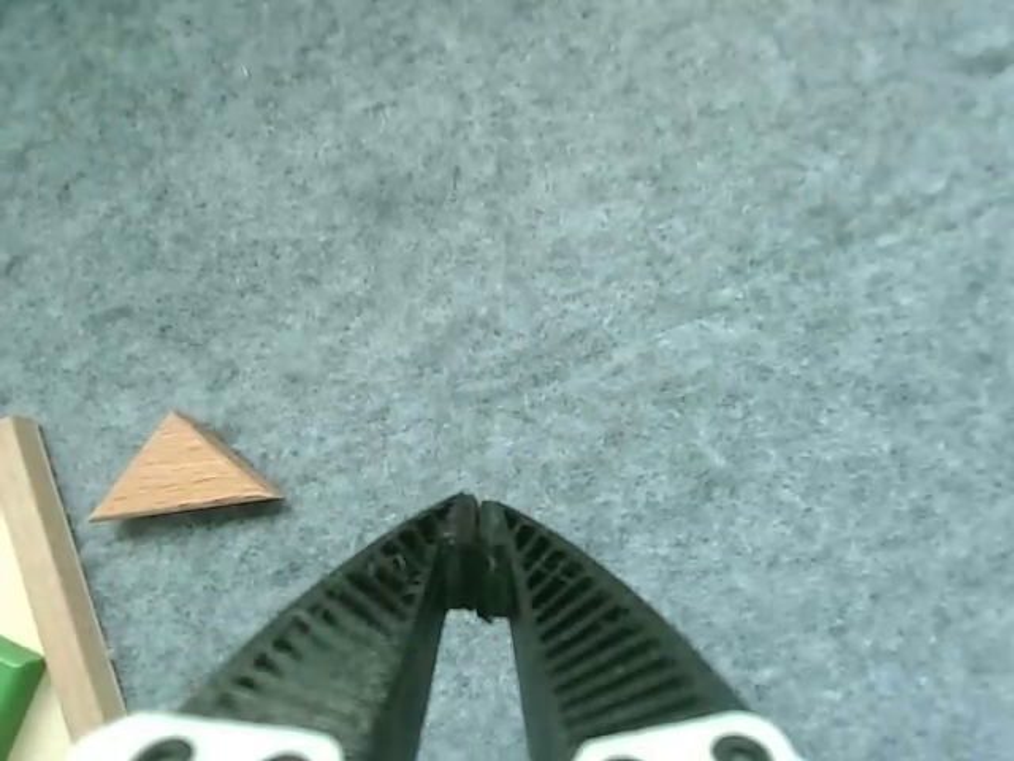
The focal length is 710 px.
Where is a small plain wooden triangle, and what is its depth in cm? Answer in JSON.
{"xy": [184, 468], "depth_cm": 17.5}
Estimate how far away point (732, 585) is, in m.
0.16
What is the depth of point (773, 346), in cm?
17.2
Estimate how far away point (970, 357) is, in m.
0.17
